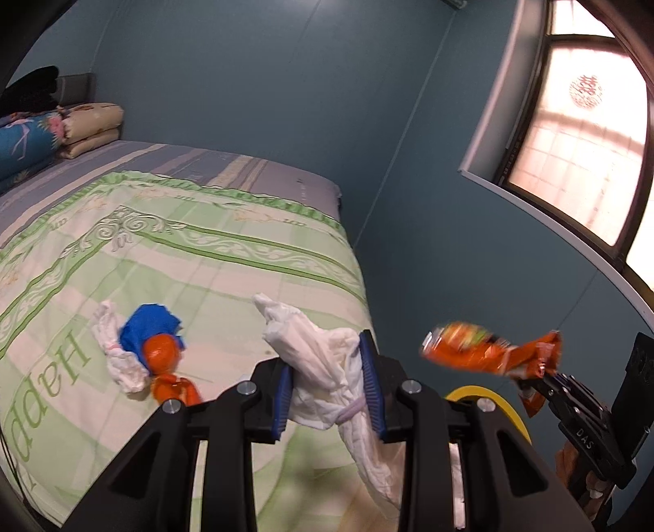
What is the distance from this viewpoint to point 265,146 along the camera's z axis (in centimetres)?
145.8

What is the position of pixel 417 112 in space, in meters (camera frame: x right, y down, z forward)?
(0.579, -1.058, 1.285)

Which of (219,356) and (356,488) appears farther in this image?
(219,356)

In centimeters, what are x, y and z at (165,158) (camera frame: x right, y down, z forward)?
(-87.7, -64.2, 104.1)

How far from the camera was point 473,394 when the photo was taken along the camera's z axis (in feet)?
1.179

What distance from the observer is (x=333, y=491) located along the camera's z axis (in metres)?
0.204

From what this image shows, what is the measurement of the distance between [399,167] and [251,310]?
1.385 metres

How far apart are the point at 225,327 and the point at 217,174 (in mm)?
942

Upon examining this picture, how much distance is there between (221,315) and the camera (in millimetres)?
379

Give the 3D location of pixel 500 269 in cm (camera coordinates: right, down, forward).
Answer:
(47.3, -2.2, 56.8)

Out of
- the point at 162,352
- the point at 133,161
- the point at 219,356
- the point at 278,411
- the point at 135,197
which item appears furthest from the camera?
the point at 133,161

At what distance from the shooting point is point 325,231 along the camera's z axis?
0.714 meters

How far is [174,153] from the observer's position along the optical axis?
3.813 feet

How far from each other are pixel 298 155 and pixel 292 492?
1680 millimetres

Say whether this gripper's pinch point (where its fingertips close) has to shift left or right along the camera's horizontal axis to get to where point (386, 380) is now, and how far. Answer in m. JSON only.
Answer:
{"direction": "right", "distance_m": 0.021}

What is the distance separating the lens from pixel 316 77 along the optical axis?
120.4 centimetres

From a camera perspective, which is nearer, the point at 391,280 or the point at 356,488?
the point at 356,488

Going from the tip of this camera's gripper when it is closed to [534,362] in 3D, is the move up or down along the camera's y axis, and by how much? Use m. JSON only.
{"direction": "down", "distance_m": 0.028}

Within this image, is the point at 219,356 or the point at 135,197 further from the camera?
the point at 135,197

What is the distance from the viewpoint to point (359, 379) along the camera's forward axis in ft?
0.334

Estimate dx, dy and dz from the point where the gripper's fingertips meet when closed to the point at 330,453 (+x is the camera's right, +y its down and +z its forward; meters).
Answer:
(0.003, 0.171, 0.113)

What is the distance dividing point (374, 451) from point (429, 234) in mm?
1003

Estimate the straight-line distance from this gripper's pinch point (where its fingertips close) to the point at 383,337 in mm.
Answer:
1063

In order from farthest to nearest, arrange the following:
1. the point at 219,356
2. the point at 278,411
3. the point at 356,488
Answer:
the point at 219,356, the point at 356,488, the point at 278,411

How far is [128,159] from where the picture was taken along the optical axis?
3.010 ft

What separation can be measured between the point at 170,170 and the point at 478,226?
127.7 cm

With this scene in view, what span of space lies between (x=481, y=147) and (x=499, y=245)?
45.7cm
